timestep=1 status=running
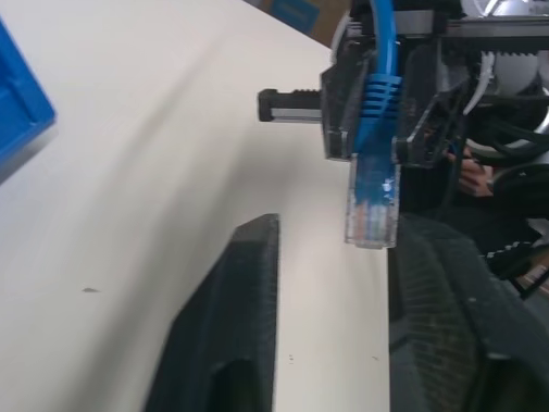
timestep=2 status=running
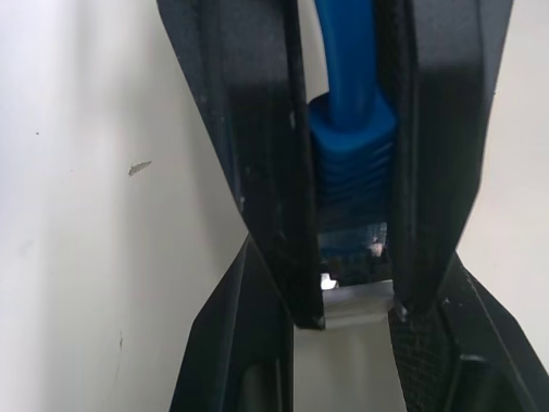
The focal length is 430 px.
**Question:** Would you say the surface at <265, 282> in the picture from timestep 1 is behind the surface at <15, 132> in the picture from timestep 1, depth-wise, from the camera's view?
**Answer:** Nope.

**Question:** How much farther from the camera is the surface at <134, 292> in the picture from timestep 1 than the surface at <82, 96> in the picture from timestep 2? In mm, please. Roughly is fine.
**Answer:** 72 mm.

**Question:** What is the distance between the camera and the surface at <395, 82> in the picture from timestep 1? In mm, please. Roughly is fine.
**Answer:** 112 mm.

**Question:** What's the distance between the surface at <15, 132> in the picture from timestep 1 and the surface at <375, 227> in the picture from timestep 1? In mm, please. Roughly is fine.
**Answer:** 208 mm.

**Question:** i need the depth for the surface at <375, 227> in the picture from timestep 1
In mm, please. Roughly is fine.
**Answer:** 104 mm.

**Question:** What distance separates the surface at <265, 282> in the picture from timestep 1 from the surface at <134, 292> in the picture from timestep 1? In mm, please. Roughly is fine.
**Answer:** 166 mm.

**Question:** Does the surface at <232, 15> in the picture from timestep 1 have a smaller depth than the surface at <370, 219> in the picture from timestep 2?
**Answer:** Nope.

